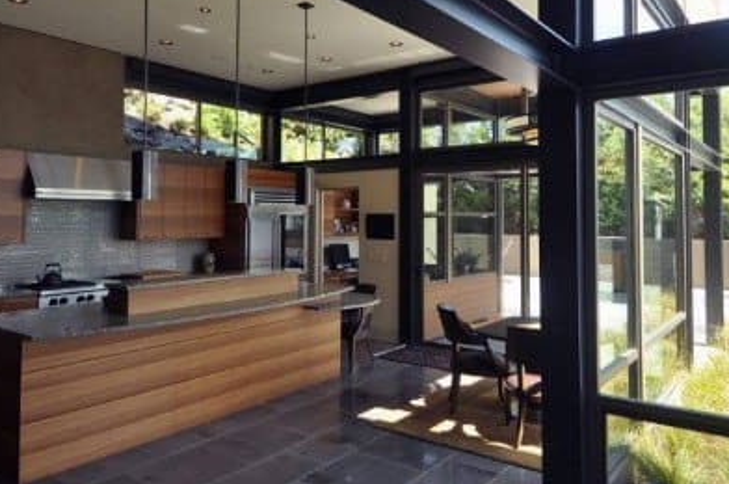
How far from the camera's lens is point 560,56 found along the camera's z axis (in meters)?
2.90

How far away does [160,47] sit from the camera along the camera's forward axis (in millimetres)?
6604

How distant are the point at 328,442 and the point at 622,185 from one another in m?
2.67

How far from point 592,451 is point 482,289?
5.01 m

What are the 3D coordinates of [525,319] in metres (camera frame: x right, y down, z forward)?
(1.45, 0.68, 5.41)

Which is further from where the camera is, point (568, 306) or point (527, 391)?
point (527, 391)

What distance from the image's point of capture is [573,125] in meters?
2.97

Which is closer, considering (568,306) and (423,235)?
(568,306)

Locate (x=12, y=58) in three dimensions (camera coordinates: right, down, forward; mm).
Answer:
(-3557, -1855, 5912)

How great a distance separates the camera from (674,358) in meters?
3.78

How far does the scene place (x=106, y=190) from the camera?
638 cm

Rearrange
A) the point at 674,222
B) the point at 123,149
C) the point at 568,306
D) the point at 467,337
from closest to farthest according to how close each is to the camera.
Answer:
the point at 568,306 → the point at 674,222 → the point at 467,337 → the point at 123,149

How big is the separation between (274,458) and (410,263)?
3.92 m

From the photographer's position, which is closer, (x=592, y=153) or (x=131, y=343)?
(x=592, y=153)

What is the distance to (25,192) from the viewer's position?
18.9 feet

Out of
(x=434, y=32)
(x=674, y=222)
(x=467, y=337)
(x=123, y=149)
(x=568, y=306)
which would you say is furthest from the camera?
(x=123, y=149)

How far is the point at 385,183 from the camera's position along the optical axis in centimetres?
793

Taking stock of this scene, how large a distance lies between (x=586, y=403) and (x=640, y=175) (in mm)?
1457

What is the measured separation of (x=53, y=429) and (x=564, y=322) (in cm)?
318

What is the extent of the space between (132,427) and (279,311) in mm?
1683

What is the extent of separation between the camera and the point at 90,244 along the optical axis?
6.69 metres

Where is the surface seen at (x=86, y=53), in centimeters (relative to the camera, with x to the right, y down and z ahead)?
(-310, -211, 652)

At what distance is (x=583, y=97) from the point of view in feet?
9.95
